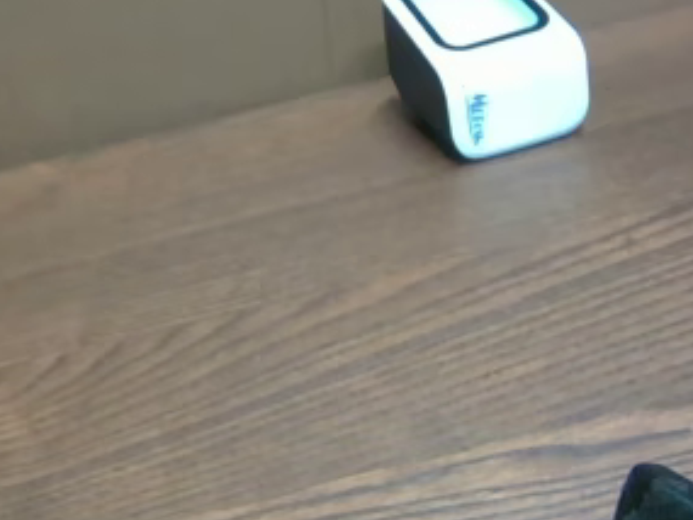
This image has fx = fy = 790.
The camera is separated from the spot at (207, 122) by sixty-one centimetres.
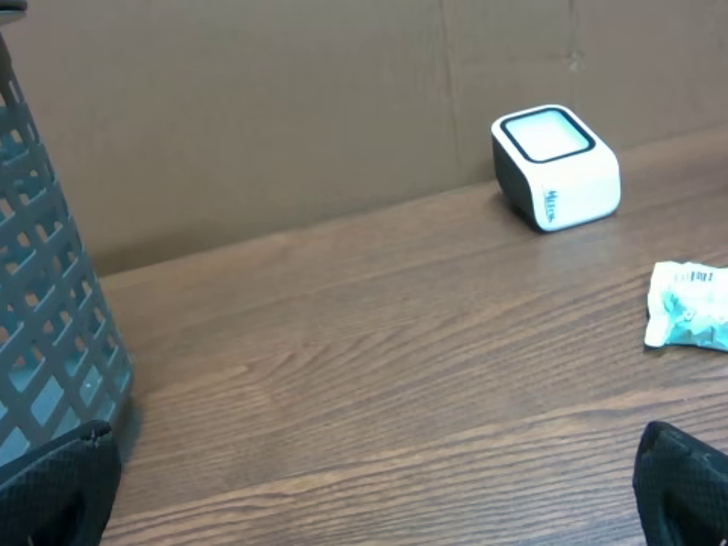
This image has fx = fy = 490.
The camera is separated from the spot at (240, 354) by forty-two centimetres.
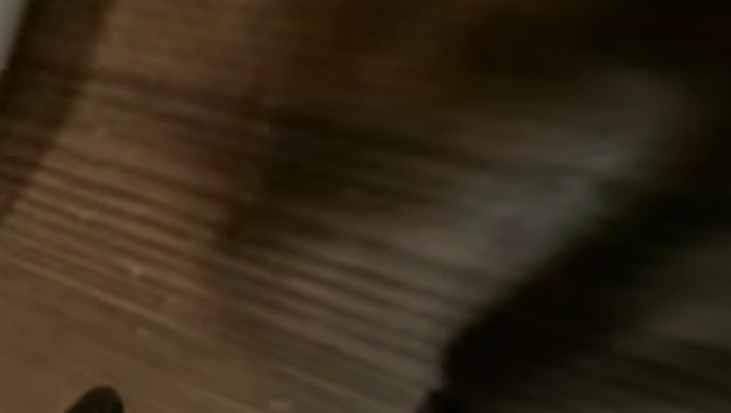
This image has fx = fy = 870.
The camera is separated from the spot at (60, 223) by twelve centimetres.
